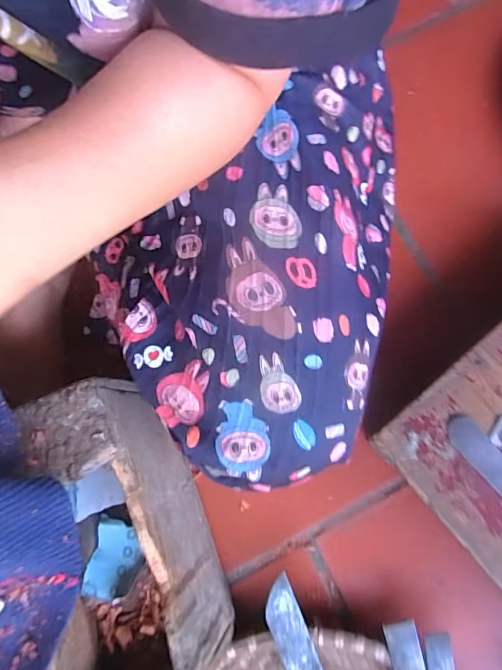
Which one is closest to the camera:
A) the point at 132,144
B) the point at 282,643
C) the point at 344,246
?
the point at 132,144

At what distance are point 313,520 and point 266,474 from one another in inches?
5.80

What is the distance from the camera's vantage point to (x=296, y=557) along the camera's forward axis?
387 mm

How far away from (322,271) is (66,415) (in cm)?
19.4

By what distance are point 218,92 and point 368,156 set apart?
174mm

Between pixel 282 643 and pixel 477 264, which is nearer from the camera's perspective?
pixel 282 643

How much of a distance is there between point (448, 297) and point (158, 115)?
0.29m

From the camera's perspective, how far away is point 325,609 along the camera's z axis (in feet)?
1.23

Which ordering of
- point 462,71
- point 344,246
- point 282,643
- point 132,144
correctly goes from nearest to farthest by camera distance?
point 132,144 < point 344,246 < point 282,643 < point 462,71

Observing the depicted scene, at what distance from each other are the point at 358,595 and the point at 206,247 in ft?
1.06

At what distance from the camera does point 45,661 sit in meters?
0.29

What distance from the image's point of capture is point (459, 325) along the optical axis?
13.95 inches

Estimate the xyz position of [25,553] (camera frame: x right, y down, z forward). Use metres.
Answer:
(-0.119, 0.119, 0.258)

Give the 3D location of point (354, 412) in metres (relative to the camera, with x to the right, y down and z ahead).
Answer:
(0.073, 0.053, 0.288)

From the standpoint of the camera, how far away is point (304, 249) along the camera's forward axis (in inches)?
11.36

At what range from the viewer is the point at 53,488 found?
0.27 metres

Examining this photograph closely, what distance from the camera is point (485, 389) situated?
31.2 cm

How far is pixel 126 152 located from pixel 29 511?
0.20 meters

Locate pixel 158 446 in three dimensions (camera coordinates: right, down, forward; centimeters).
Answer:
(-7.2, 9.0, 36.8)

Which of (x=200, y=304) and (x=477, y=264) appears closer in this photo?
(x=200, y=304)

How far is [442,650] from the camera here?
0.33 metres

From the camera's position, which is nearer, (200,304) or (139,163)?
(139,163)

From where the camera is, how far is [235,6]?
0.644 feet
